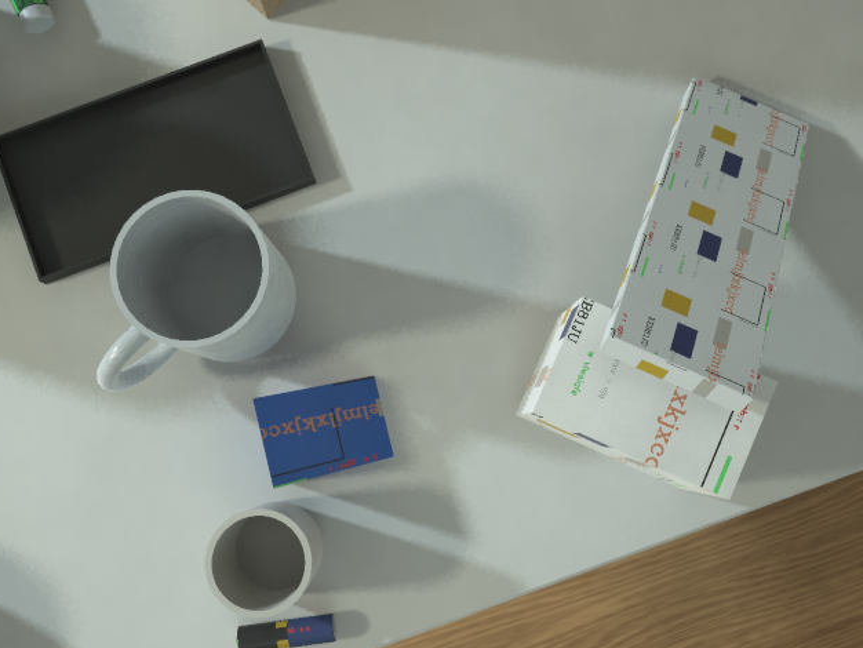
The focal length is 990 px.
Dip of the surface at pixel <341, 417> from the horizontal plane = 42 degrees
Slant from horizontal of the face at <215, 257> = 0 degrees
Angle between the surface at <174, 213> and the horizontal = 90 degrees
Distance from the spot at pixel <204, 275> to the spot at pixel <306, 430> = 10.8 cm
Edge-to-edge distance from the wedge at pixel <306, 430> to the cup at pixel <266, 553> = 1.0 cm
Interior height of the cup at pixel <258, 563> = 5.6 cm
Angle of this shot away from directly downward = 6 degrees
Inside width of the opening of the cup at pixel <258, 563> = 4.4 cm
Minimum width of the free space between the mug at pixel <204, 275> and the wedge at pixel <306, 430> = 2.6 cm
